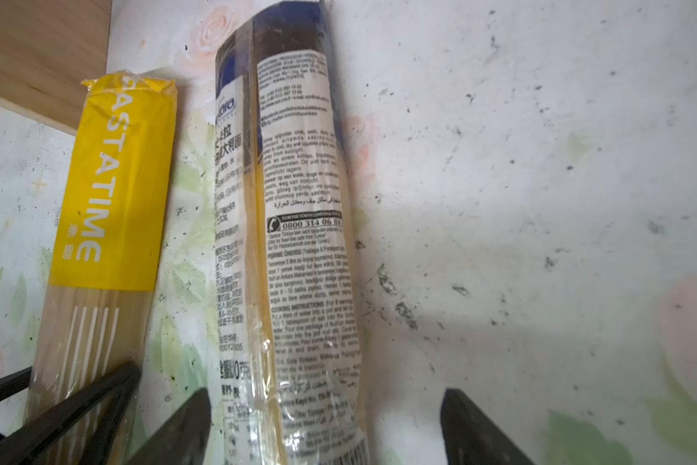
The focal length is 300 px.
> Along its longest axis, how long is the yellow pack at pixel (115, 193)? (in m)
Around 0.145 m.
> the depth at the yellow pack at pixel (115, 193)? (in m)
Around 0.201 m.
